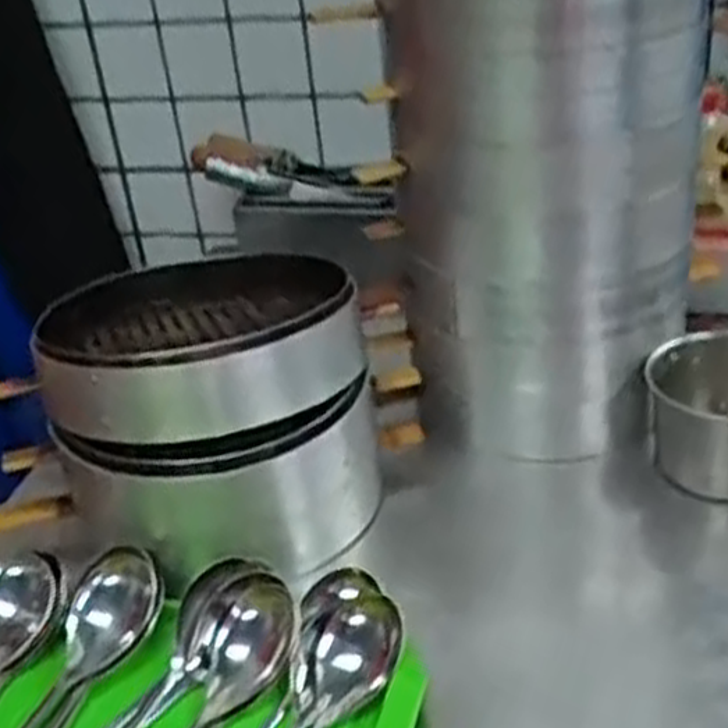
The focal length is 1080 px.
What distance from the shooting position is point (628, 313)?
96.8cm

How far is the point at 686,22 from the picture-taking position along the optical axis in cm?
88.1

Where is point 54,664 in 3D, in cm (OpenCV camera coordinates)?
(-24.2, 23.6, 84.8)

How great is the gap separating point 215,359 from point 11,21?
0.72 metres

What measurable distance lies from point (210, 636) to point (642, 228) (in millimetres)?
493

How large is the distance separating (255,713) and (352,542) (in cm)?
20.2

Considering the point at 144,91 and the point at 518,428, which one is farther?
the point at 144,91

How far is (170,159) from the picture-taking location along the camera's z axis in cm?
142.1

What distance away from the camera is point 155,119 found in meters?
1.40

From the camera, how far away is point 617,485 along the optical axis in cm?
99.4

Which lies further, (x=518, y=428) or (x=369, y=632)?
(x=518, y=428)

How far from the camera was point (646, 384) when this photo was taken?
95.9 centimetres

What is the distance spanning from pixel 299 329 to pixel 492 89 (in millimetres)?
239

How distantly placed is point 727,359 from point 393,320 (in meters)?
0.31

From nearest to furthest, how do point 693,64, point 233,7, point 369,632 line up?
1. point 369,632
2. point 693,64
3. point 233,7

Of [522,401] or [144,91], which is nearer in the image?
[522,401]

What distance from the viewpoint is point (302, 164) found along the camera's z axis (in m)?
1.35

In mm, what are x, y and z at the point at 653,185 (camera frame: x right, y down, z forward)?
(241, -148, 896)

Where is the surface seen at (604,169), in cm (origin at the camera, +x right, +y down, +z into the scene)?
(19.1, -15.4, 85.7)

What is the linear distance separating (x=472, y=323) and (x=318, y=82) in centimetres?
44.5

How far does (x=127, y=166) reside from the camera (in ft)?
4.71

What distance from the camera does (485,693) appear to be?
792 millimetres

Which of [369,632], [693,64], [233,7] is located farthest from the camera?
[233,7]
